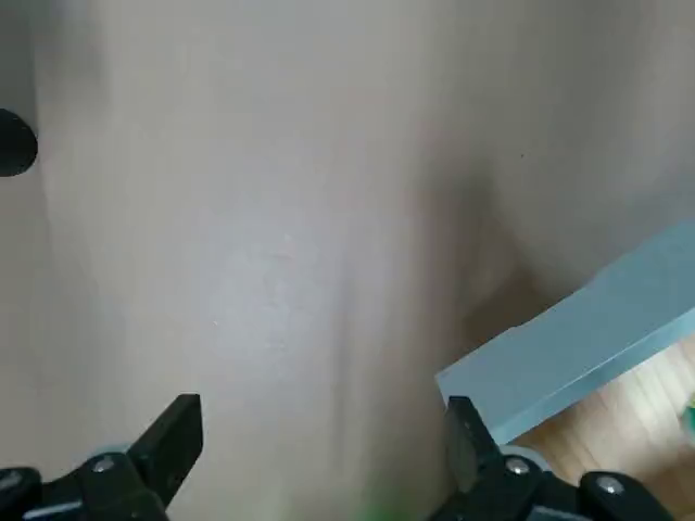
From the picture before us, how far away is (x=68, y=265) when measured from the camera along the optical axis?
24.46 inches

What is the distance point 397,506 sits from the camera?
691 millimetres

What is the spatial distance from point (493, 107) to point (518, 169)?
0.299 feet

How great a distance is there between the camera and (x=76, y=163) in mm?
592

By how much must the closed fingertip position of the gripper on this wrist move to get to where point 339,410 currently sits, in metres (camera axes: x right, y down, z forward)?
(-0.007, 0.176, 0.503)

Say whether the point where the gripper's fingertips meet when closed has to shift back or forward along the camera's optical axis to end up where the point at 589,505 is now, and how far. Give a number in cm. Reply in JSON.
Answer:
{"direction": "back", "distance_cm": 6.7}

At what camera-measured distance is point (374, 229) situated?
60.3cm

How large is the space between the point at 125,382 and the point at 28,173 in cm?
33.9

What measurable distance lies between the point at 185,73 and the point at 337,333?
422 millimetres

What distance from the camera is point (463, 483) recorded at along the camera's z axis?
0.12 metres

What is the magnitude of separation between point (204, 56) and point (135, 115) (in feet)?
0.41

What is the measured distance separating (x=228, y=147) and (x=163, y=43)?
15.8 centimetres

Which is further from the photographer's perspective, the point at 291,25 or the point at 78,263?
the point at 78,263

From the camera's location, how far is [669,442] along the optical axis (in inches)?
19.12

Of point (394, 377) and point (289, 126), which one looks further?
point (394, 377)

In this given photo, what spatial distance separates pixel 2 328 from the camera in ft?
2.11

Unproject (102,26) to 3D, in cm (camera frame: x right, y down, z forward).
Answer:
(-32.9, -32.1, 55.7)

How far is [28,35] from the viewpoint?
1.840 feet

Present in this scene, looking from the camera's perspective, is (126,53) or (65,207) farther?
(65,207)

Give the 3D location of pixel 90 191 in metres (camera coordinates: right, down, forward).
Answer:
(-0.371, -0.108, 0.599)

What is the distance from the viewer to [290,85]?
22.32 inches

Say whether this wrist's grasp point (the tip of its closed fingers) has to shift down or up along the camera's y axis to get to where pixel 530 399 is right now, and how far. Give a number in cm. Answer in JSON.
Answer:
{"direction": "down", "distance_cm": 6.0}

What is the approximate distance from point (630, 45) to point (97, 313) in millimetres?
839

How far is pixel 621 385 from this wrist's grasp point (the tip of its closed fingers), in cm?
45.5

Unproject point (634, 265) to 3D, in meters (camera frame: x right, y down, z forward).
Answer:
(0.287, -0.001, 0.419)
